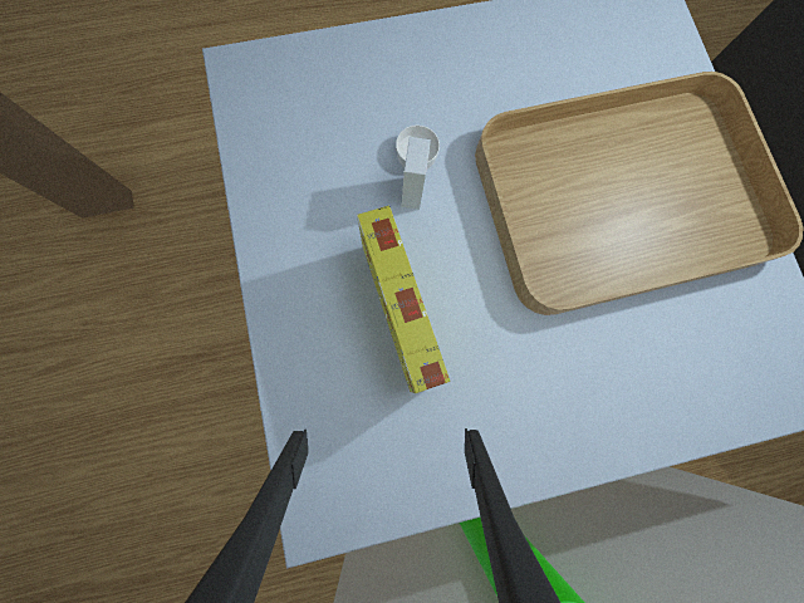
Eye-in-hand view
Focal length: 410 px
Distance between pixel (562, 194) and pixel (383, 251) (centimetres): 29
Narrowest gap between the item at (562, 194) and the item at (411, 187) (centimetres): 8
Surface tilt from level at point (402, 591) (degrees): 90
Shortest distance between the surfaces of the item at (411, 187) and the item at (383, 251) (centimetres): 5
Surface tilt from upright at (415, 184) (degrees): 0
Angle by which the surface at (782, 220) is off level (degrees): 90
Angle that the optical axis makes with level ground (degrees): 78
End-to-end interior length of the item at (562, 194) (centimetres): 37
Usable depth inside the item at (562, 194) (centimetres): 4
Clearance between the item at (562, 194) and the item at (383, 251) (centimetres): 14
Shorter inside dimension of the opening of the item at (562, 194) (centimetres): 27
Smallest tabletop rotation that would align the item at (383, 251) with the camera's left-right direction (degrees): 72
